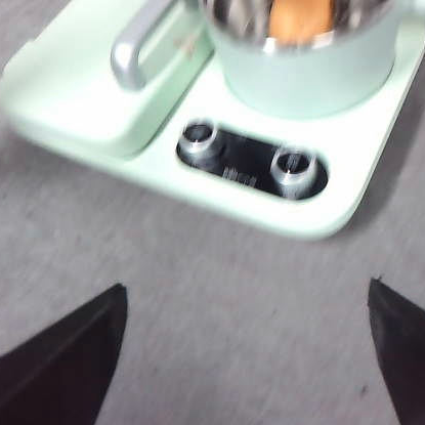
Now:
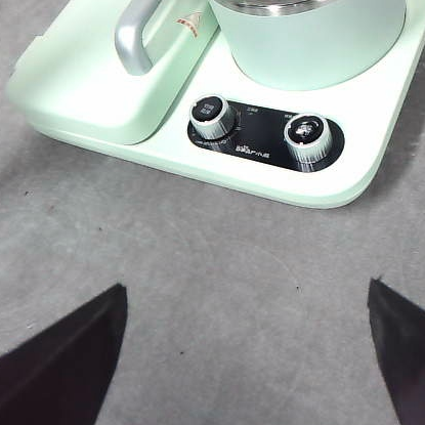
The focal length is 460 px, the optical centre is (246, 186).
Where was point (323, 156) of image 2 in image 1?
[308, 186]
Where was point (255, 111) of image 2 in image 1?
[245, 136]
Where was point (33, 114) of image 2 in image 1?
[20, 119]
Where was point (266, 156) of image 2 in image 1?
[253, 180]
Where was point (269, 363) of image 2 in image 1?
[242, 386]
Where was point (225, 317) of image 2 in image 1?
[201, 338]
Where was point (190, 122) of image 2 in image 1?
[180, 141]
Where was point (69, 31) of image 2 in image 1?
[63, 38]
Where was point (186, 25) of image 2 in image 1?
[182, 47]
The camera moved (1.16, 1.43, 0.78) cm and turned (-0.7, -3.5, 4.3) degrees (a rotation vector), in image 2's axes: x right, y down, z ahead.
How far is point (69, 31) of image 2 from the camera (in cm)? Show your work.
Same point in image 1: (63, 38)
Lens distortion: small
Without the rotation = (63, 38) rotated by (0.7, 3.5, -4.3) degrees = (84, 48)
Shift in y = 48 - 31 = 17 px
Pixels from centre = 48 - 186 = -138 px
Depth = (focal length * move down - pixels from centre * move ahead) / shift = (460 * 1.43 - (-138) * 0.78) / 17 = (657.8 - (-107.64)) / 17 = 765.44 / 17 = 45.0 cm
